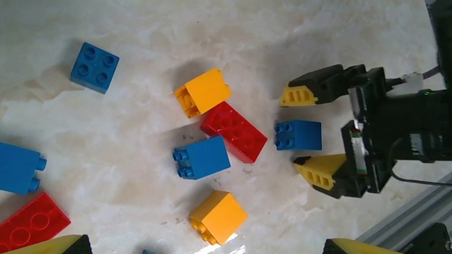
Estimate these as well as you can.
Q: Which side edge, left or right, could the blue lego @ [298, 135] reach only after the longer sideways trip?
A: Left
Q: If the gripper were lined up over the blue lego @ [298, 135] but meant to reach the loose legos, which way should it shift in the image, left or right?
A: Left
